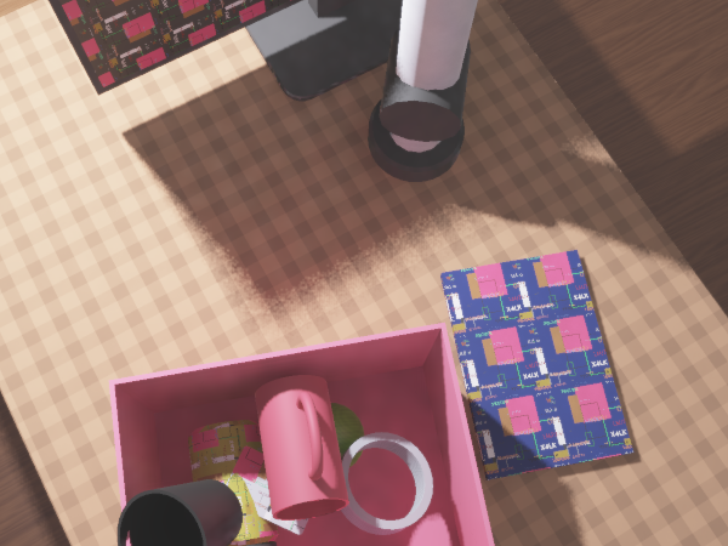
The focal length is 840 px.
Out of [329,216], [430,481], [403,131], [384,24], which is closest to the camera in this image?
[430,481]

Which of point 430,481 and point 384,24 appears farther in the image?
point 384,24

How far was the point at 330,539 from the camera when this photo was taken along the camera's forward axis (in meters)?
0.85

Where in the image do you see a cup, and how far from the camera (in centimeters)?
(177,533), 72.8 centimeters

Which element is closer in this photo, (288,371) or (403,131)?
(288,371)

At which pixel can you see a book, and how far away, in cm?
(534, 365), 90.0 cm

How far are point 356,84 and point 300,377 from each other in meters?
0.41

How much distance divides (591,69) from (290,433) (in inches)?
54.86

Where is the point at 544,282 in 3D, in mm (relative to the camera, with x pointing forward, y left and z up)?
(930, -199, -10)

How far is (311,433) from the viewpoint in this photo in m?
0.70

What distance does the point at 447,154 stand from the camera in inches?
37.36

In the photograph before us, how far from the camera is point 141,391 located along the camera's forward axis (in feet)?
2.52

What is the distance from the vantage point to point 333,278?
936 millimetres

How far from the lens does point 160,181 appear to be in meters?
0.96

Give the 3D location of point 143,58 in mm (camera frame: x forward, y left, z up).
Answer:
(902, 238, 231)

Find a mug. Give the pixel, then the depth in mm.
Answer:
(299, 451), 727 mm

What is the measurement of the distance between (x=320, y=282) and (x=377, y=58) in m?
0.29

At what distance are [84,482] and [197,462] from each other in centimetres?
14.3

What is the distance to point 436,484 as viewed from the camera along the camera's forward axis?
2.844 ft

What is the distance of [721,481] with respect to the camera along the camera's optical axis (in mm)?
881
